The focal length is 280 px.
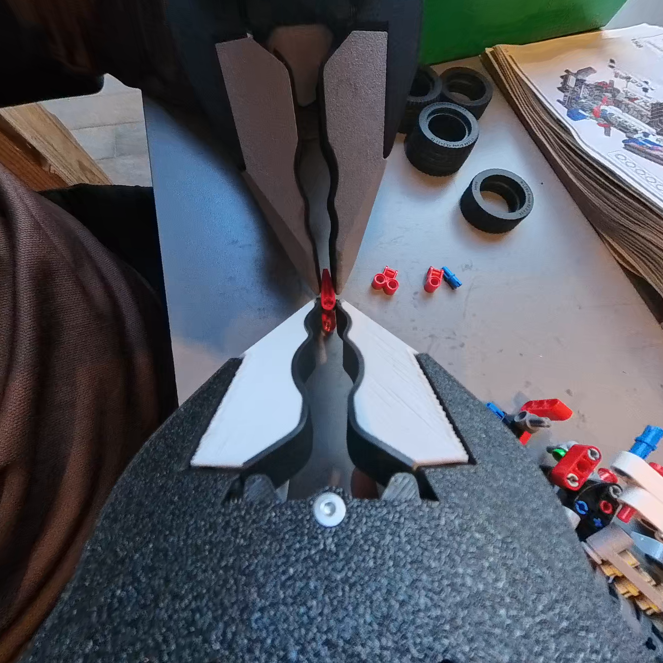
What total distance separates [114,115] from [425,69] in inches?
54.27

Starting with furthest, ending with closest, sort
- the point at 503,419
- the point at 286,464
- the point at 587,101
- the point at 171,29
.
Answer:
1. the point at 587,101
2. the point at 503,419
3. the point at 171,29
4. the point at 286,464

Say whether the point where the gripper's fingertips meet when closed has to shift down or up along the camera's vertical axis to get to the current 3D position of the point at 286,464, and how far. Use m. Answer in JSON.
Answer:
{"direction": "down", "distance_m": 0.047}

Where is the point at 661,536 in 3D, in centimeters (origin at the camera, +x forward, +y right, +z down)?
(10.0, 11.9, 7.4)

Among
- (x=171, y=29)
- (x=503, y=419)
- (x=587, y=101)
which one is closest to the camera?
(x=171, y=29)

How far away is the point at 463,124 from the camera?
19.1cm

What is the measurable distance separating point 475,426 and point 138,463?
8.2 cm

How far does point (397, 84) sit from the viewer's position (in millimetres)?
110

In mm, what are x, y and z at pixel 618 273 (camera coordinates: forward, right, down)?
(187, 193, -39)

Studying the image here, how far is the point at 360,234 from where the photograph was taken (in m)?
0.134

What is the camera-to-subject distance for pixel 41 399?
0.142 meters

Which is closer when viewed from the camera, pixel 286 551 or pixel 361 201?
pixel 286 551

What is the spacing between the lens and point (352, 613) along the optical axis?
40 mm

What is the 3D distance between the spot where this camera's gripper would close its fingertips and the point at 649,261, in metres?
0.202

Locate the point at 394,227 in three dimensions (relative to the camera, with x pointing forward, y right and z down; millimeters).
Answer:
(186, 42, -69)

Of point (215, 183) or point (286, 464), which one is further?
point (215, 183)

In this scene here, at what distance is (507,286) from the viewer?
0.178m

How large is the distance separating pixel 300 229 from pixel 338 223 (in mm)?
18

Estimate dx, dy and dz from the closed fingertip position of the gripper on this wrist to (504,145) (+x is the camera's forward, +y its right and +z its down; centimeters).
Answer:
(6.1, 13.3, -12.9)

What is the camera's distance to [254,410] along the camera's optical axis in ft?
0.250

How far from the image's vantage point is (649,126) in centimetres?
20.3

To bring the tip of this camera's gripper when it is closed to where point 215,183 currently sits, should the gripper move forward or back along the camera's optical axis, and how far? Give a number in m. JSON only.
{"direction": "forward", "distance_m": 0.033}

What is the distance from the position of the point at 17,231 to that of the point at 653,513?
30.9 cm

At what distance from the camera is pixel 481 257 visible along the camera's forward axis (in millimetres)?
184

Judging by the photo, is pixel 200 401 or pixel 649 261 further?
pixel 649 261

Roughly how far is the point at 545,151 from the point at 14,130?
86.2 cm

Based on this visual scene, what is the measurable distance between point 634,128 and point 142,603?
1.146 feet
